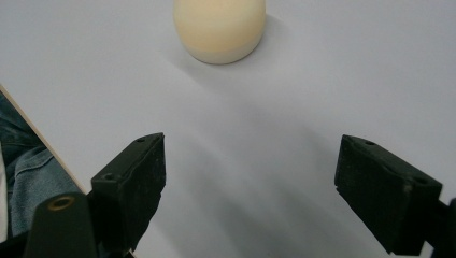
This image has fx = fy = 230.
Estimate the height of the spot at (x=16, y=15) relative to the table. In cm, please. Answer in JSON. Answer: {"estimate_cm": 0.0}
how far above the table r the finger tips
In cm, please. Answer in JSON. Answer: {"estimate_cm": 2.9}
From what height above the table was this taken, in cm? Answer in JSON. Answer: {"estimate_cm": 13.3}
